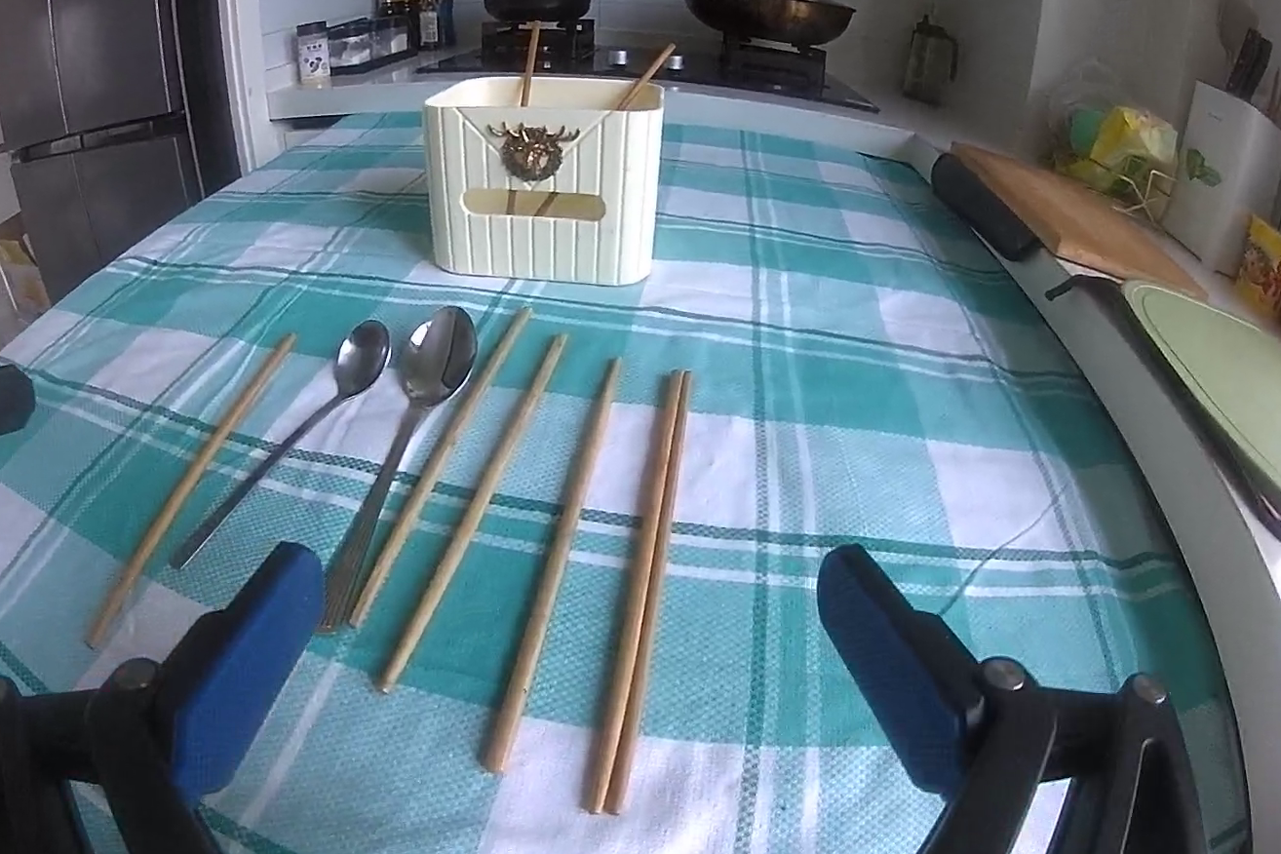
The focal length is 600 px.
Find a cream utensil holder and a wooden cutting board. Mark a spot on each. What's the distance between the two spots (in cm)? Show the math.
Cream utensil holder: pixel (548, 188), depth ≈ 37.9 cm
Wooden cutting board: pixel (1073, 219), depth ≈ 40.0 cm
Offset across the image ≈ 48.8 cm
Depth offset = 40.0 − 37.9 = 2.1 cm
Straight-line distance = √(offset across the image² + depth offset²) = √(48.8² + 2.1²) = 48.8 cm
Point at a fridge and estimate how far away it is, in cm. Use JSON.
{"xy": [120, 74], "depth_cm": 81.5}
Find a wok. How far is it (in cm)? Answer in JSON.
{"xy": [770, 8], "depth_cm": 79.6}
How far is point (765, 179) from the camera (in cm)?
62.0
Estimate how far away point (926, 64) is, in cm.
97.0
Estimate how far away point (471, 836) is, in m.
0.140
